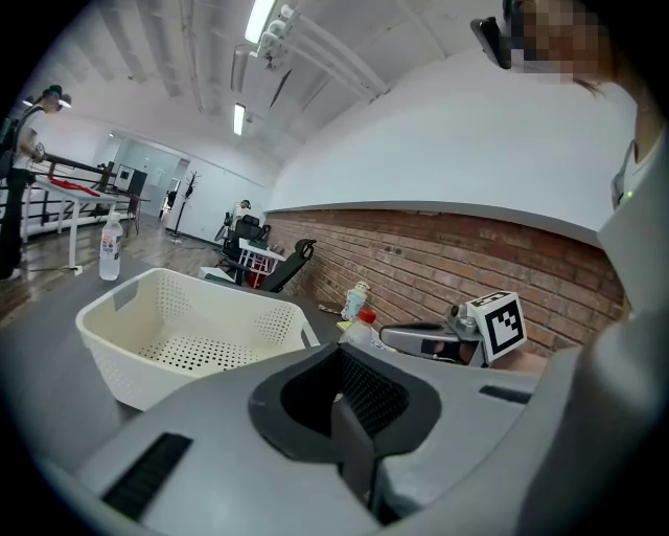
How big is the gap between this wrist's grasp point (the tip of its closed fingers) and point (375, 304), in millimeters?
784

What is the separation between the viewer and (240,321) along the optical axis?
0.350 meters

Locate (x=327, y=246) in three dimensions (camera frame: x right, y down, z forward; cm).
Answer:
(-6.6, -17.0, 136.9)

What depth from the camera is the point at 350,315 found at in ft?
2.640

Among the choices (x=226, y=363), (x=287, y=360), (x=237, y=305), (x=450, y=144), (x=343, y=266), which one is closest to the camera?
(x=287, y=360)

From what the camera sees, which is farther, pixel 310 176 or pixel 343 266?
pixel 310 176

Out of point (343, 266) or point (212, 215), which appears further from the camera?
point (212, 215)

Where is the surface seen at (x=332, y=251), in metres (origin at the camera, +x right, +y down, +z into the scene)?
(-0.019, -0.116, 1.288)

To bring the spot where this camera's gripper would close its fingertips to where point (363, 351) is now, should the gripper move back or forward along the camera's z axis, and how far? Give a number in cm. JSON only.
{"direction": "back", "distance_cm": 1.9}

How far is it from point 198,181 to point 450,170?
208.83 inches

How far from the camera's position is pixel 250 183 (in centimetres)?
394.8

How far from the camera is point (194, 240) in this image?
3.548 metres

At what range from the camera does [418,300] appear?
2.202 feet

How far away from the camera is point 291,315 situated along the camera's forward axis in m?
0.397

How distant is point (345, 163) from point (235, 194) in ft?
13.287

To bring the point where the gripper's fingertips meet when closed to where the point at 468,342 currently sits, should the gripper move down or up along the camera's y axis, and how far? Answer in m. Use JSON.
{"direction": "down", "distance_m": 0.040}

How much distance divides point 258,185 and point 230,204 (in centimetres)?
97.8

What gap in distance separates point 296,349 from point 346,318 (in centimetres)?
50.1

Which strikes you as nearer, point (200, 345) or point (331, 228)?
point (200, 345)

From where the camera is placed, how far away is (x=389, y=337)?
0.201 m

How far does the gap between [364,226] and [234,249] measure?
2.461 m

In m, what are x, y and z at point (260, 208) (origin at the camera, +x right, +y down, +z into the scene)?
(-2.215, -1.701, 4.314)

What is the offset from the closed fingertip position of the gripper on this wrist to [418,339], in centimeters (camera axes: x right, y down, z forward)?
(9.9, 4.1, 6.9)

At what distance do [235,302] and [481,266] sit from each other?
0.839 metres

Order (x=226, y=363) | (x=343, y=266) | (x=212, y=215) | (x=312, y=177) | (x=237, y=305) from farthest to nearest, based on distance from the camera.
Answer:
(x=212, y=215)
(x=312, y=177)
(x=343, y=266)
(x=237, y=305)
(x=226, y=363)

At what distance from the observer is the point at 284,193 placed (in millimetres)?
2663

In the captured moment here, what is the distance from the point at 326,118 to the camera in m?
2.130
